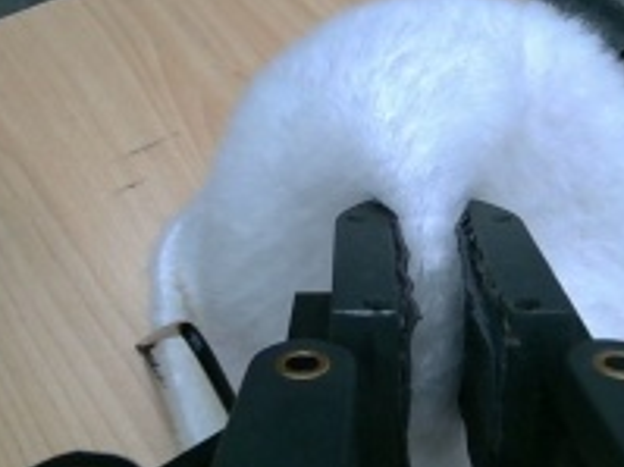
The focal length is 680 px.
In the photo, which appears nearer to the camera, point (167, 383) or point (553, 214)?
point (553, 214)

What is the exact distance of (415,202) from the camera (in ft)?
0.33

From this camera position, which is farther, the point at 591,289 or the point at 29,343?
the point at 29,343

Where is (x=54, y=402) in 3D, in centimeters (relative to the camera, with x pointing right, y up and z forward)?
(-11.2, -7.4, 31.1)

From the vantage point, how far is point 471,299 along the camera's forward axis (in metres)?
0.09

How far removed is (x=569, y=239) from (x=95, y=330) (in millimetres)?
264

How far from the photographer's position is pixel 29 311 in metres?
0.34

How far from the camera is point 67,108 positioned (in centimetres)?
40.4

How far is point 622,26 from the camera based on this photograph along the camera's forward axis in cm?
137.5

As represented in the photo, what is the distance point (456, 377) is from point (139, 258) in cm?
27.4

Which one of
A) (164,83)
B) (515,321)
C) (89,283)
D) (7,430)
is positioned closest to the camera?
(515,321)

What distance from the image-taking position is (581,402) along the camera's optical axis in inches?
2.50

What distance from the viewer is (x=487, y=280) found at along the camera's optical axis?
0.08 meters

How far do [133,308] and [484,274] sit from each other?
27.2 cm

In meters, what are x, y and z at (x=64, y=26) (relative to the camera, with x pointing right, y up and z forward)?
(-0.157, 0.132, 0.443)

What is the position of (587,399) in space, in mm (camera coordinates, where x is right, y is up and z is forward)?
(26, -15, 62)

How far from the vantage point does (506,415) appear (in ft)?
0.25

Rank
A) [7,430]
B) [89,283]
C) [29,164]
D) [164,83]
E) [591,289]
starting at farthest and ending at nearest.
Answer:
[164,83] > [29,164] > [89,283] > [7,430] > [591,289]

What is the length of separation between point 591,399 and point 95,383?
28.6 cm

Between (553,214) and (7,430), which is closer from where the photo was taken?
(553,214)

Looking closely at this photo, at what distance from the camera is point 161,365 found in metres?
0.31

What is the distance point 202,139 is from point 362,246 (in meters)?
0.31

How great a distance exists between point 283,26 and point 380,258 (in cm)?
38.6
